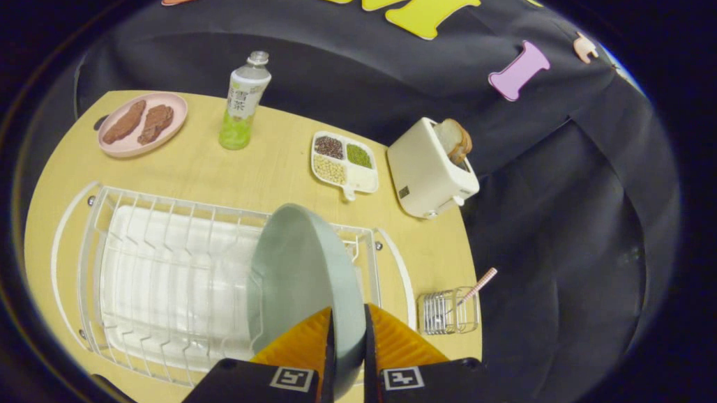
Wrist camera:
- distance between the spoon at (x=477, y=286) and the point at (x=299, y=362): 36.4 centimeters
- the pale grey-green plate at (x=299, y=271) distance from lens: 21.4 centimeters
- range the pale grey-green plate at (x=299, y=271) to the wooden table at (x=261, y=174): 25.4 centimeters
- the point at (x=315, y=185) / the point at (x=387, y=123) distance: 37.0 centimeters
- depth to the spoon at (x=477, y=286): 33.1 centimeters
